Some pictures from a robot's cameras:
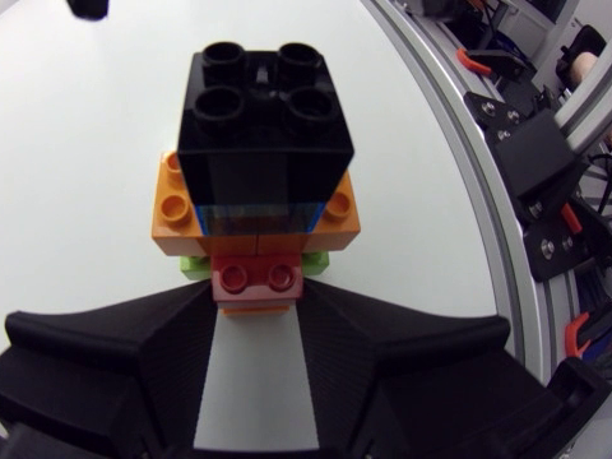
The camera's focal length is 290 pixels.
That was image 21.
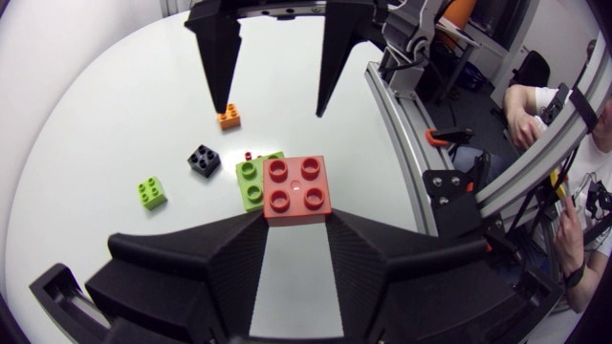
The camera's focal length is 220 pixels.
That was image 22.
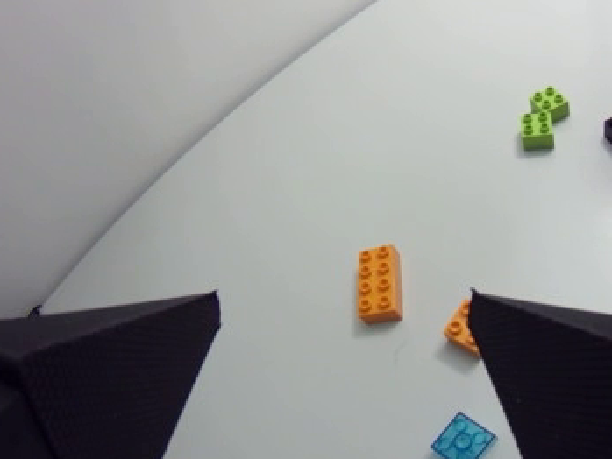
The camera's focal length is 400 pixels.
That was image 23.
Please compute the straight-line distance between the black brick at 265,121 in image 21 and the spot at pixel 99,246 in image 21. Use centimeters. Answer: My estimate is 14.8 cm.
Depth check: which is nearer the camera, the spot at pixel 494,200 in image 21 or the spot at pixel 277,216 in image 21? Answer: The spot at pixel 277,216 in image 21 sits closer.
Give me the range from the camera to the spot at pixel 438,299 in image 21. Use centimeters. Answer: Approximately 17.0 cm.
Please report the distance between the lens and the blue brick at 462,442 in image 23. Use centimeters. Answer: Approximately 21.6 cm.
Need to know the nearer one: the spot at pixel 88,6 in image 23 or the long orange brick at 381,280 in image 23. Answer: Looks like the long orange brick at 381,280 in image 23.
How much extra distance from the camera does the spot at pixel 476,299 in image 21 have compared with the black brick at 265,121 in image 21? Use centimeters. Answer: 12.6 cm farther.
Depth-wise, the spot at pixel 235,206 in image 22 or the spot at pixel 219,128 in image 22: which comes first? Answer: The nearer one is the spot at pixel 235,206 in image 22.
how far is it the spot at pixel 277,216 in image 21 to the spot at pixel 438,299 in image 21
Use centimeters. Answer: Roughly 14.5 cm.
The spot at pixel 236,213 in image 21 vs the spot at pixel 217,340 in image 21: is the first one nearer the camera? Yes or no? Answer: yes
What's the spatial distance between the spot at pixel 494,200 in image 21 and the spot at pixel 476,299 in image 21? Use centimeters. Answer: Approximately 6.9 cm.
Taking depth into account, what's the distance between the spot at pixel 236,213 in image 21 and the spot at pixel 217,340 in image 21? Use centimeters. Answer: Close to 9.8 cm.
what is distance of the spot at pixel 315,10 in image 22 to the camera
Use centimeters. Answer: Estimated at 13.6 cm.
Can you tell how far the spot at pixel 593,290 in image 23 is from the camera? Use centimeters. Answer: Estimated at 23.5 cm.
